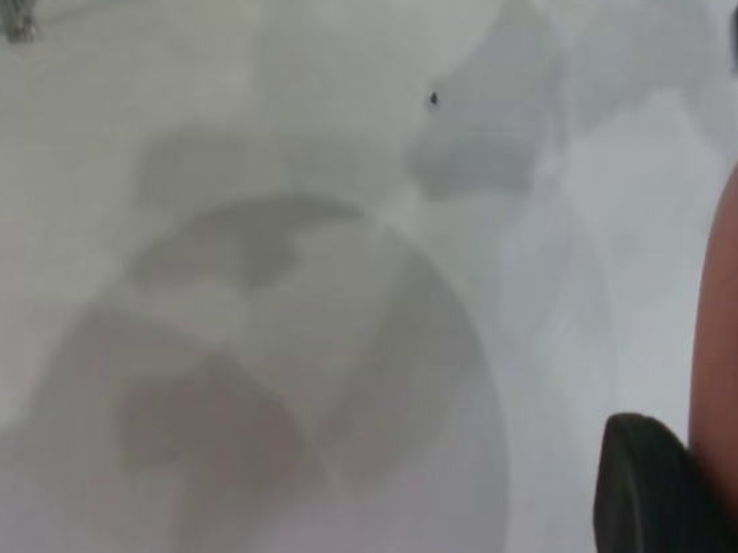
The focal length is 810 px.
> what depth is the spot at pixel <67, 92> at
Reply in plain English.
Maybe 239 mm.
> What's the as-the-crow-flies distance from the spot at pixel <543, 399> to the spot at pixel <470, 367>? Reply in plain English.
The distance is about 49 mm.
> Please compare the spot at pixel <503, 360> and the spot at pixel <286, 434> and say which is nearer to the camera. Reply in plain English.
The spot at pixel <286, 434>.
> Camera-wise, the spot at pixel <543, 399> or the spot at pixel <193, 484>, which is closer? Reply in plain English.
Looks like the spot at pixel <193, 484>.
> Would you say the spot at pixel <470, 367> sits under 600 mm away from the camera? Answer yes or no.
Yes.
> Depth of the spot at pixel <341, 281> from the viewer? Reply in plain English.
The spot at pixel <341, 281> sits about 298 mm away.
